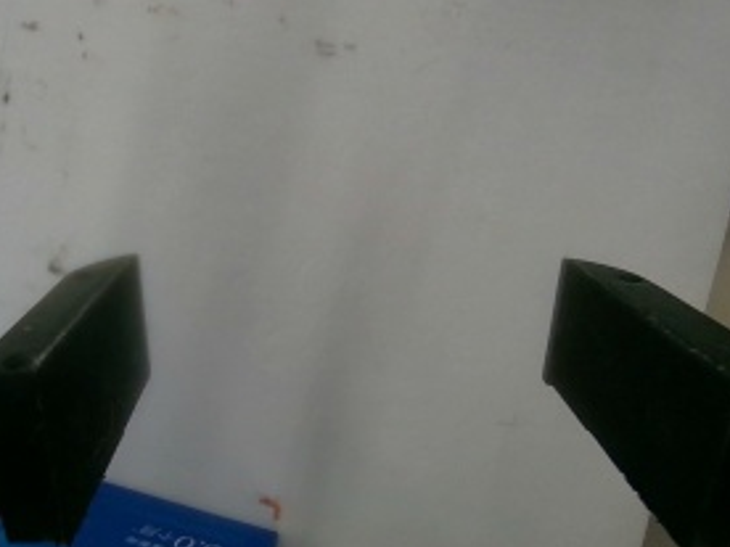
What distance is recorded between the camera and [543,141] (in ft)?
0.750

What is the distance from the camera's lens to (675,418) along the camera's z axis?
7.7 cm

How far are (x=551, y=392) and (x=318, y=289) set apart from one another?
3.88 inches

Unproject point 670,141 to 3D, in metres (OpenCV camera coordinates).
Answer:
(0.113, -0.050, 0.230)

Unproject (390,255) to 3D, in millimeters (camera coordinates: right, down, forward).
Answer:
(9, -7, 229)

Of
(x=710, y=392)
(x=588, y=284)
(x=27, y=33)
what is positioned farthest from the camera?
(x=27, y=33)

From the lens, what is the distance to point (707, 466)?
72mm

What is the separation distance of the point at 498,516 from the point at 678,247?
124 millimetres

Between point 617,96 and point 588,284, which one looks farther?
point 617,96

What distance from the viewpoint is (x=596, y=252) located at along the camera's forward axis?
0.231m

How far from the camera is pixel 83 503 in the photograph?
76mm

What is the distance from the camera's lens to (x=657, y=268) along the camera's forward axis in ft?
0.760

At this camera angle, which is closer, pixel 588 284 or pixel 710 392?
pixel 710 392

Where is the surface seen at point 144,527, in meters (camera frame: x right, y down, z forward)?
(-0.083, 0.095, 0.206)

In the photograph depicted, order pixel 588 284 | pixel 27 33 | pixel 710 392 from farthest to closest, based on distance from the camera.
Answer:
pixel 27 33
pixel 588 284
pixel 710 392

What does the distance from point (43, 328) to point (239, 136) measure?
0.166 metres

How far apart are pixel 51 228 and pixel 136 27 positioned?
9.1cm

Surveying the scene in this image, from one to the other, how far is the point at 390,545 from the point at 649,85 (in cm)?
20.4

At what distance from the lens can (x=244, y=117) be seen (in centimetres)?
22.6

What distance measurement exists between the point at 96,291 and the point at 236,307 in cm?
14.7

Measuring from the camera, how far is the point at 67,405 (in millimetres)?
72

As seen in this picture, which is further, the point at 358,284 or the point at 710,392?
the point at 358,284

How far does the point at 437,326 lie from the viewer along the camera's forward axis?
0.757ft
